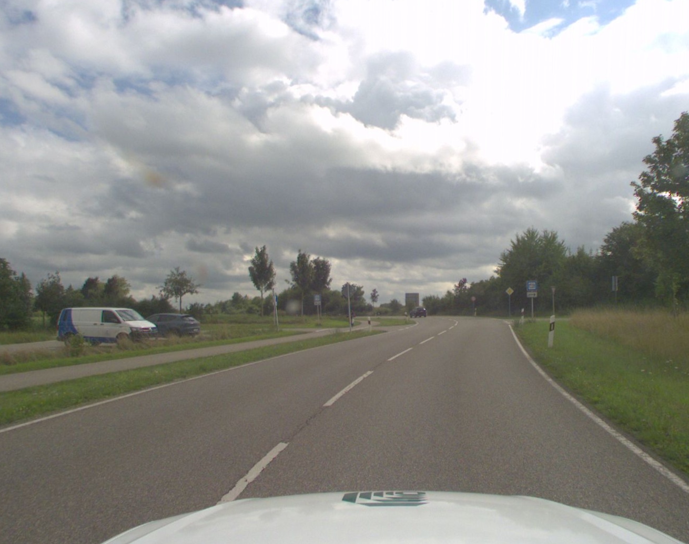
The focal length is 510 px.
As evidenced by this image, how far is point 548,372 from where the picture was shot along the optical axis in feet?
34.4

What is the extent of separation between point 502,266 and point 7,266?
43.7 m

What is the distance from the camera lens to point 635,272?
43498 millimetres

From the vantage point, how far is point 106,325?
82.5 feet

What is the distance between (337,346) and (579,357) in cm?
895

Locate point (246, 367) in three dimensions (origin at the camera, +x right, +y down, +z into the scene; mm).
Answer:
(-2365, 2334, 12654)

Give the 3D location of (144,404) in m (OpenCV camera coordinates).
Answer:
(-3.01, 2.00, 7.87)

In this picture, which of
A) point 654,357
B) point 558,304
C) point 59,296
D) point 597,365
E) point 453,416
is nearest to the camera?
point 453,416

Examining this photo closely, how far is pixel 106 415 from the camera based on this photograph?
7.14 meters

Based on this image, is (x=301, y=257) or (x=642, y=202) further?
(x=301, y=257)

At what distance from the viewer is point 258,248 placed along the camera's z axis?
52.8 metres

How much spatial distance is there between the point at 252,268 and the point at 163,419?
4596cm

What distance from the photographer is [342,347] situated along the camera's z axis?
1812 centimetres

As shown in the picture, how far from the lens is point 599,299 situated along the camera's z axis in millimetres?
48011

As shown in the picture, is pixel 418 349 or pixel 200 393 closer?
pixel 200 393

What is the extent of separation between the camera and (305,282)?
49.9m

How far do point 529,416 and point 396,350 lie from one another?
9704 millimetres

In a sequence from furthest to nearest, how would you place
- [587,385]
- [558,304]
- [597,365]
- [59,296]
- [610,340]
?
[558,304], [59,296], [610,340], [597,365], [587,385]

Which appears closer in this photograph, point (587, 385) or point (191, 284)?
point (587, 385)

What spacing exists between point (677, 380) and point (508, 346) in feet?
22.7

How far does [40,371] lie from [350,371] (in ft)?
30.9

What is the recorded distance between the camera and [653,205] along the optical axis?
15084mm

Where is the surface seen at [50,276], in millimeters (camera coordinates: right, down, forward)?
(-24844, 508, 45209)
